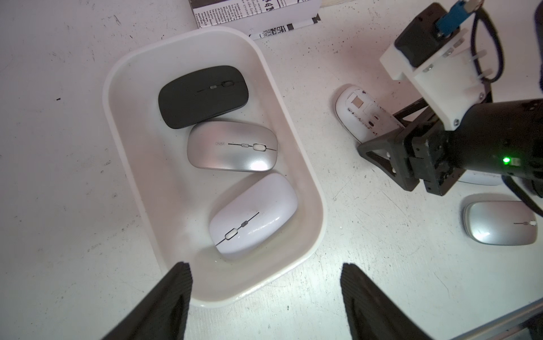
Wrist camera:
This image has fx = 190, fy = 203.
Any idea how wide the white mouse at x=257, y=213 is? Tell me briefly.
About 0.057 m.
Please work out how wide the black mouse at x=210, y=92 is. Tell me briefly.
Probably around 0.058 m.
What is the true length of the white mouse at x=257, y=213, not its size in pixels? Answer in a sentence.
I'd say 0.110 m.
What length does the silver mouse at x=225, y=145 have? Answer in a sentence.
It's 0.110 m long.
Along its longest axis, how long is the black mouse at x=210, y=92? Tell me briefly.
Probably 0.110 m.
